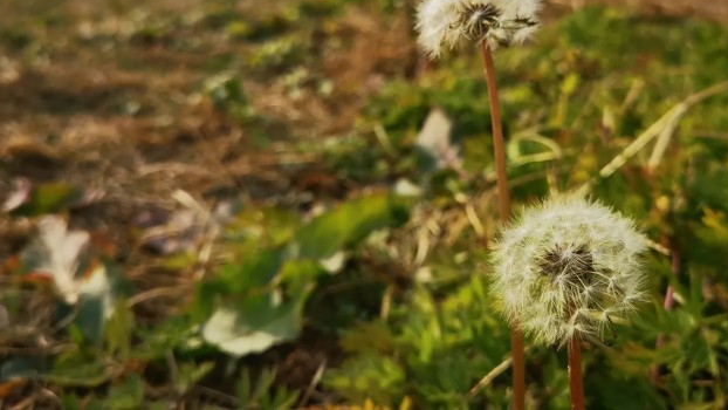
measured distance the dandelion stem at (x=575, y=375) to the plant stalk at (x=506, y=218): 5 cm
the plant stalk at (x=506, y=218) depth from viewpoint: 34 cm
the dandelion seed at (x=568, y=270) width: 4 cm
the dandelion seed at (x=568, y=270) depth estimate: 30 cm
